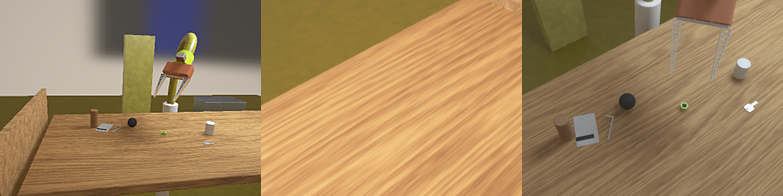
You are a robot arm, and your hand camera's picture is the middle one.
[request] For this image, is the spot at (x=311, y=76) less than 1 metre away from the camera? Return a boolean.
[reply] false
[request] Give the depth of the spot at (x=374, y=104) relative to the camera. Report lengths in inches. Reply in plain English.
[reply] The spot at (x=374, y=104) lies at roughly 18.1 inches from the camera.
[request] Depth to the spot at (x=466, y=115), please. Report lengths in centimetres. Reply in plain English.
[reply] The estimated depth of the spot at (x=466, y=115) from the camera is 45.0 centimetres.
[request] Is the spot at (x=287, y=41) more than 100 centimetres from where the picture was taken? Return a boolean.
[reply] true
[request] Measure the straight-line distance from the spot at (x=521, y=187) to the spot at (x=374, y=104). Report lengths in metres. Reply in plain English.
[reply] The spot at (x=374, y=104) lies at a distance from the spot at (x=521, y=187) of about 0.182 metres.
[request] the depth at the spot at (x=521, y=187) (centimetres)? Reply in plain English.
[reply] The spot at (x=521, y=187) appears at a camera distance of 37.6 centimetres.
